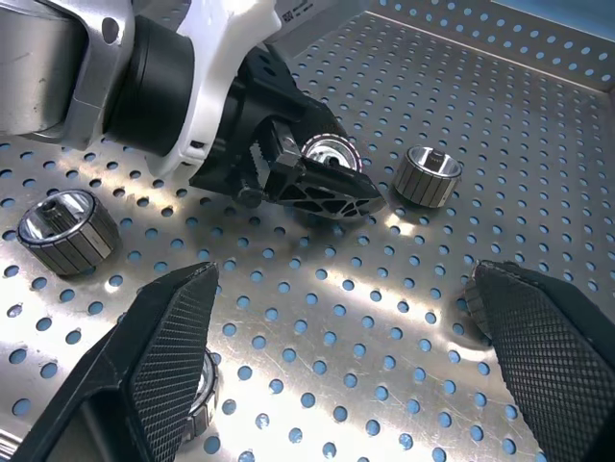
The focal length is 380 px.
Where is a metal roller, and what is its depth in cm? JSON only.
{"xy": [428, 175], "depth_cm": 22.6}
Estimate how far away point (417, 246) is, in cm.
22.7
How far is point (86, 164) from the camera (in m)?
0.225
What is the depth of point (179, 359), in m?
0.075
